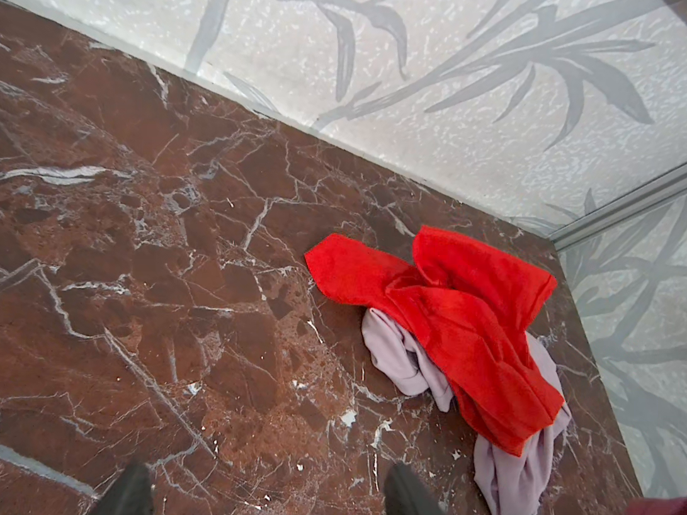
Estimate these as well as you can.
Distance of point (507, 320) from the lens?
55 centimetres
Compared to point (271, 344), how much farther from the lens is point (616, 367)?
43 centimetres
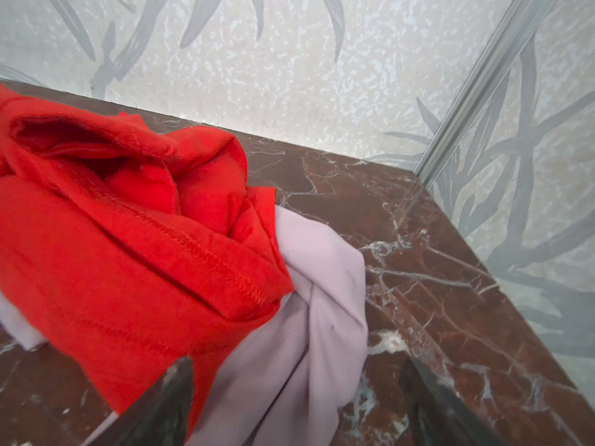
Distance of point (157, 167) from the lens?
15 centimetres
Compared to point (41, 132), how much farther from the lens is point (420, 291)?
16 centimetres
